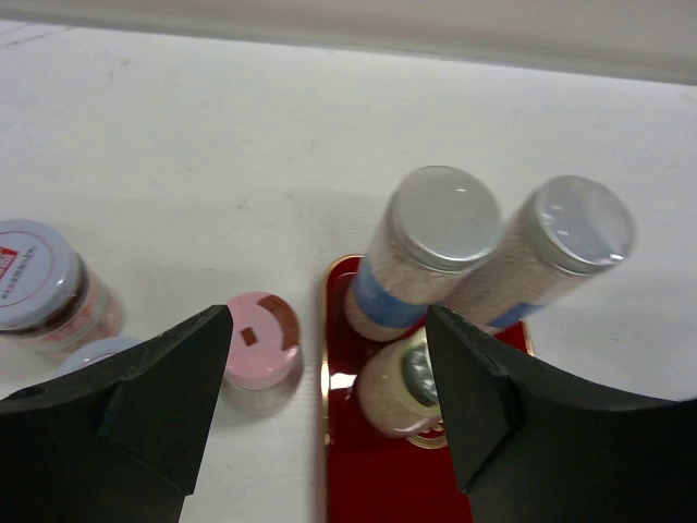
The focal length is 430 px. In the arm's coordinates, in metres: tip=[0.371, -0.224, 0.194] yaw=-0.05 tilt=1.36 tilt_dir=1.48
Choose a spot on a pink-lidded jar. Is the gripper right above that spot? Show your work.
Pink-lidded jar: at (265, 359)
Going straight down, the gripper lands at: (288, 400)
Gap right in the picture ≈ -0.019 m
Gap up in the picture ≈ 0.003 m
Picture right, in the arm's axes = (cos(yaw), sin(yaw)) = (cos(-0.05), sin(-0.05)) = (0.999, -0.050)
Picture up, in the arm's axes = (-sin(yaw), cos(yaw)) = (0.050, 0.999)
Move = gap right × picture right + gap up × picture up = -0.019 × (0.999, -0.050) + 0.003 × (0.050, 0.999) = (-0.019, 0.004) m
Target = tip + move = (0.371, -0.224) + (-0.019, 0.004) = (0.352, -0.220) m
Distance to move = √((-0.019)² + 0.004²) = 0.019 m
Lined up (within 0.02 m)? 0.019 < 0.02, so yes
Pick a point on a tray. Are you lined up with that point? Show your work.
Tray: at (381, 478)
Going straight down, the gripper lands at: (288, 400)
Gap right in the picture ≈ 0.069 m
Gap up in the picture ≈ -0.050 m
Picture right, in the arm's axes = (cos(yaw), sin(yaw)) = (cos(-0.05), sin(-0.05)) = (0.999, -0.050)
Picture up, in the arm's axes = (-sin(yaw), cos(yaw)) = (0.050, 0.999)
Move = gap right × picture right + gap up × picture up = 0.069 × (0.999, -0.050) + (-0.050) × (0.050, 0.999) = (0.066, -0.053) m
Target = tip + move = (0.371, -0.224) + (0.066, -0.053) = (0.437, -0.277) m
Distance to move = √(0.066² + (-0.053)²) = 0.085 m
Lined up (within 0.02 m)? 0.085 ≥ 0.02, so no
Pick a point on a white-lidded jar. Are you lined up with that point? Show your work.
White-lidded jar: at (57, 307)
Going straight down, the gripper lands at: (288, 400)
Gap right in the picture ≈ -0.133 m
Gap up in the picture ≈ 0.031 m
Picture right, in the arm's axes = (cos(yaw), sin(yaw)) = (cos(-0.05), sin(-0.05)) = (0.999, -0.050)
Picture up, in the arm's axes = (-sin(yaw), cos(yaw)) = (0.050, 0.999)
Move = gap right × picture right + gap up × picture up = -0.133 × (0.999, -0.050) + 0.031 × (0.050, 0.999) = (-0.131, 0.038) m
Target = tip + move = (0.371, -0.224) + (-0.131, 0.038) = (0.240, -0.186) m
Distance to move = √((-0.131)² + 0.038²) = 0.136 m
Lined up (within 0.02 m)? 0.136 ≥ 0.02, so no
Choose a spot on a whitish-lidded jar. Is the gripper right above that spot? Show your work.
Whitish-lidded jar: at (439, 229)
Going straight down, the gripper lands at: (288, 400)
Gap right in the picture ≈ 0.059 m
Gap up in the picture ≈ 0.058 m
Picture right, in the arm's axes = (cos(yaw), sin(yaw)) = (cos(-0.05), sin(-0.05)) = (0.999, -0.050)
Picture up, in the arm's axes = (-sin(yaw), cos(yaw)) = (0.050, 0.999)
Move = gap right × picture right + gap up × picture up = 0.059 × (0.999, -0.050) + 0.058 × (0.050, 0.999) = (0.062, 0.055) m
Target = tip + move = (0.371, -0.224) + (0.062, 0.055) = (0.433, -0.169) m
Distance to move = √(0.062² + 0.055²) = 0.083 m
Lined up (within 0.02 m)? 0.083 ≥ 0.02, so no
